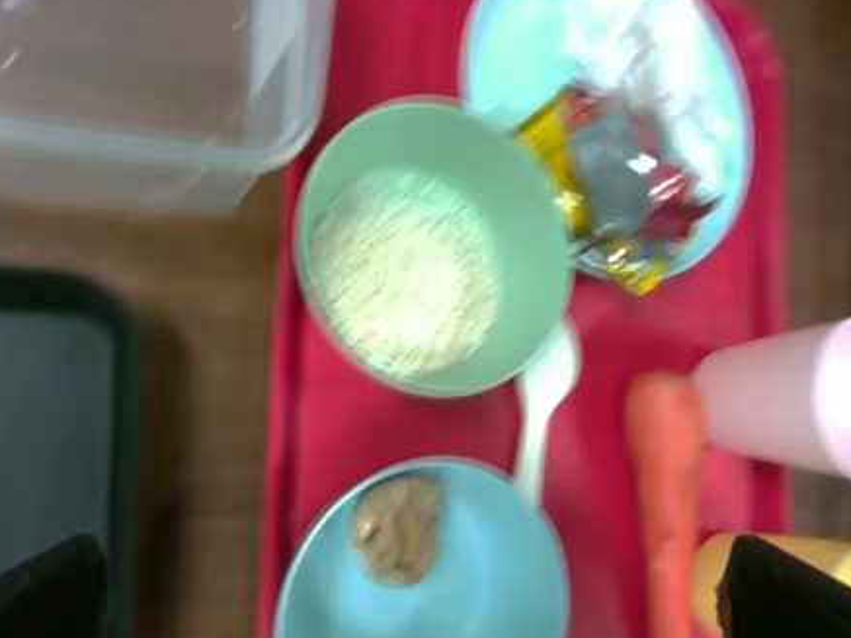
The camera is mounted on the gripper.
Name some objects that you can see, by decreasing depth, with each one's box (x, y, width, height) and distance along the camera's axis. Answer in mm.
1. white spoon: [515, 318, 67, 187], 312 mm
2. green bowl: [295, 101, 279, 297], 281 mm
3. shiny snack wrapper: [517, 86, 195, 209], 276 mm

